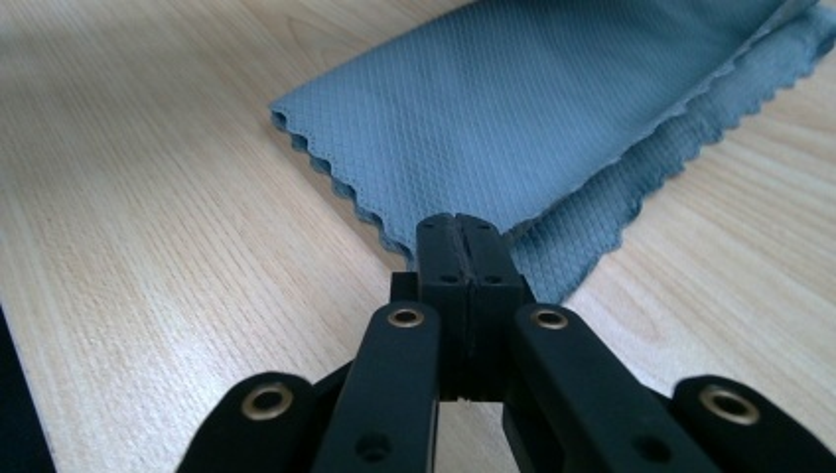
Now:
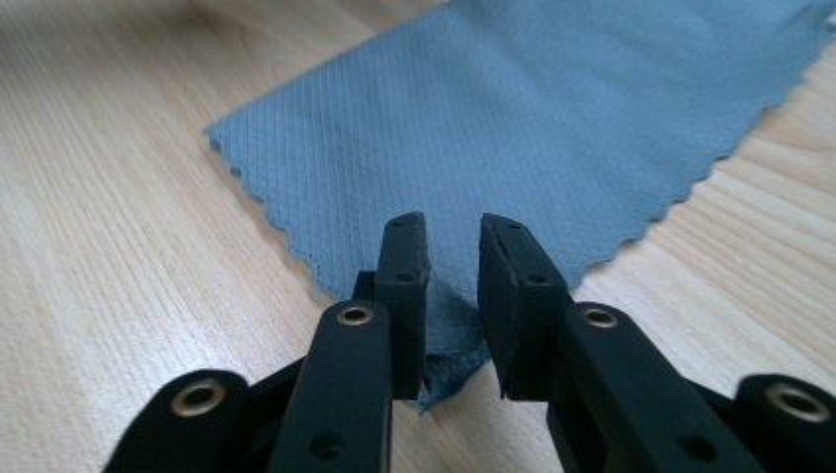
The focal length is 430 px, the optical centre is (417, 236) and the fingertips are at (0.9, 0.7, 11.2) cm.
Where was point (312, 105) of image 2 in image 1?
[370, 80]
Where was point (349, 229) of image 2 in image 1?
[414, 189]
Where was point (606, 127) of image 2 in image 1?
[640, 110]
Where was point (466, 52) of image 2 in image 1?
[507, 39]
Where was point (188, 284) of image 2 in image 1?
[261, 248]
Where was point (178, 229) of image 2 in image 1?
[245, 197]
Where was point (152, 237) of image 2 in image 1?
[221, 204]
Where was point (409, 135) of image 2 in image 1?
[460, 110]
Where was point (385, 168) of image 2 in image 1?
[440, 139]
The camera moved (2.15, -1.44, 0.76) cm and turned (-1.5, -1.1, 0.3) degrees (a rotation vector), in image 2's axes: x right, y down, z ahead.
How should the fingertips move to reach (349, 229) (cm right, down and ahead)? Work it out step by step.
Match in image 1: (414, 189)
Lens distortion: small
Corrected for the turn = (414, 189) rotated by (1.5, 1.1, -0.3) degrees = (422, 178)
Disparity in x = 422 − 349 = 73 px
Pixels from centre = 422 − 417 = 5 px
Depth = (focal length × move right − pixels from centre × move ahead) / disparity = (430 × 2.15 − 5 × 0.76) / 73 = (924.5 − 3.8) / 73 = 920.7 / 73 = 12.6 cm
Right of the camera = (x − centre x) × depth / focal length = (349 − 417) × 12.6 / 430 = -2.0 cm
Down from the camera = (y − centre y) × depth / focal length = (229 − 236) × 12.6 / 430 = -0.2 cm
From the fingertips = (right, down, depth) − fingertips = (-2.0, -0.2, 12.6) − (0.9, 0.7, 11.2) = (-2.9, -0.9, 1.4) cm
Would the fingertips close on that exact spot? no
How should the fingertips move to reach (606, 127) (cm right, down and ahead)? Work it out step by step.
Match in image 1: (640, 110)
Lens distortion: small
Corrected for the turn = (640, 110) rotated by (1.5, 1.1, -0.3) degrees = (652, 95)
Disparity in x = 652 − 606 = 46 px
Pixels from centre = 652 − 417 = 235 px
Depth = (focal length × move right − pixels from centre × move ahead) / disparity = (430 × 2.15 − 235 × 0.76) / 46 = (924.5 − 178.6) / 46 = 745.9 / 46 = 16.2 cm
Right of the camera = (x − centre x) × depth / focal length = (606 − 417) × 16.2 / 430 = 7.1 cm
Down from the camera = (y − centre y) × depth / focal length = (127 − 236) × 16.2 / 430 = -4.1 cm
From the fingertips = (right, down, depth) − fingertips = (7.1, -4.1, 16.2) − (0.9, 0.7, 11.2) = (6.2, -4.8, 5.0) cm
Would the fingertips close on that exact spot? no
